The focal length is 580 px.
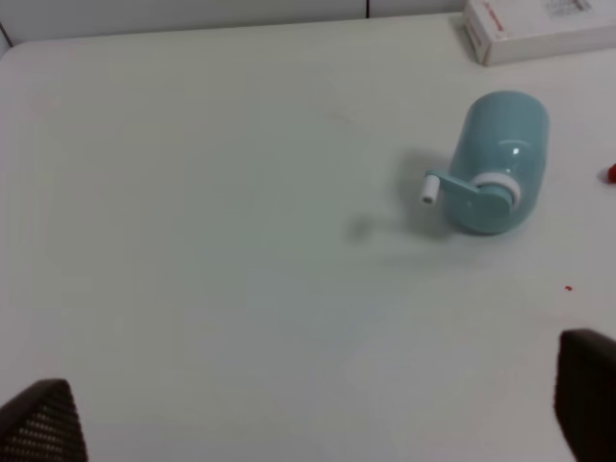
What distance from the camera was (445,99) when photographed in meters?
0.562

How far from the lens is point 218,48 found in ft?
2.087

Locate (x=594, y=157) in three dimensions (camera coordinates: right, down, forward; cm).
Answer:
(24.4, -6.0, 50.2)

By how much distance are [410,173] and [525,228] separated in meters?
0.103

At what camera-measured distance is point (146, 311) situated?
16.47 inches

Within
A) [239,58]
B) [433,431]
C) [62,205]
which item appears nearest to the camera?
[433,431]

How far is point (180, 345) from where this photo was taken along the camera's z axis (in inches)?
15.71

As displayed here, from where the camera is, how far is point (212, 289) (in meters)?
0.429

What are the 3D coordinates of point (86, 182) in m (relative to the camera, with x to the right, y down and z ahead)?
(-0.190, -0.039, 0.508)

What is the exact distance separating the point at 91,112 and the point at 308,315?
316 millimetres

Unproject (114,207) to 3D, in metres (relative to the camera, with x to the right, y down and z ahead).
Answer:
(-0.160, -0.017, 0.487)

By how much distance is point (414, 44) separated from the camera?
622mm

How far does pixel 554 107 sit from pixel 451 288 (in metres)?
0.236

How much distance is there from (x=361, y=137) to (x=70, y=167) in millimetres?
260

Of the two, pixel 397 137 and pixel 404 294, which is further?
pixel 397 137

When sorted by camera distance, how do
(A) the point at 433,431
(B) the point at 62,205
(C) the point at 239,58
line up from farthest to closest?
(C) the point at 239,58, (B) the point at 62,205, (A) the point at 433,431

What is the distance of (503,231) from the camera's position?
0.444m

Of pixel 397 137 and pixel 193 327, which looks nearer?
pixel 193 327

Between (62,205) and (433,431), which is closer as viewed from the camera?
(433,431)

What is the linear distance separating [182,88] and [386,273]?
301 mm

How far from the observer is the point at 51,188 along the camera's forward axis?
1.656ft

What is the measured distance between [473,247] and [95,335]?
11.03 inches

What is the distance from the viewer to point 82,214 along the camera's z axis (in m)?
0.483
